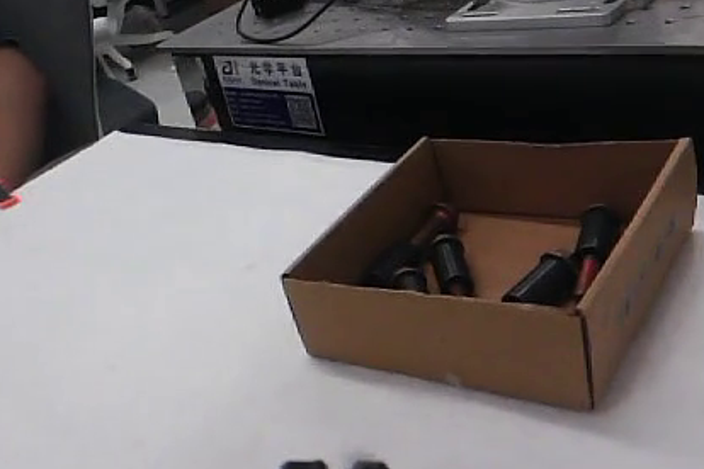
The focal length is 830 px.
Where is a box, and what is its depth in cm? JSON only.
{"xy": [448, 340], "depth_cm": 36.3}
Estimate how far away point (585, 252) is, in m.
0.415
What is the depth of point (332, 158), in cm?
61.9
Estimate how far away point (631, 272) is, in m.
0.360
